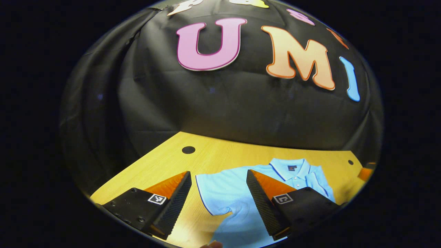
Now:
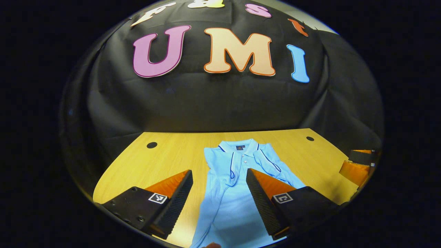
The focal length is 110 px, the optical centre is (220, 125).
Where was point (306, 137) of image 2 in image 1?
[348, 160]
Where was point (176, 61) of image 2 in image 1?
[234, 56]
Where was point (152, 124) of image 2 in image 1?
[192, 124]
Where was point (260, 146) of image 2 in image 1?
[312, 168]
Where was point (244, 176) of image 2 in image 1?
hidden
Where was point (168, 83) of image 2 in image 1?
[221, 81]
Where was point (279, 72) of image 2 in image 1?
[337, 87]
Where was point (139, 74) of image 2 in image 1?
[185, 66]
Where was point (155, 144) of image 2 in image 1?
[193, 149]
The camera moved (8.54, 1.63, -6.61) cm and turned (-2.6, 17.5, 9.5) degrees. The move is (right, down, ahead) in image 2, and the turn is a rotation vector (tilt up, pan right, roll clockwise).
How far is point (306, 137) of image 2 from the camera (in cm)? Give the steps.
Match in image 1: (348, 160)
Lens distortion: too large to triangulate
Depth ≈ 48.0 cm
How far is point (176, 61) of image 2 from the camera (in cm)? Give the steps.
Match in image 1: (234, 56)
Lens distortion: too large to triangulate
Depth ≈ 35.8 cm
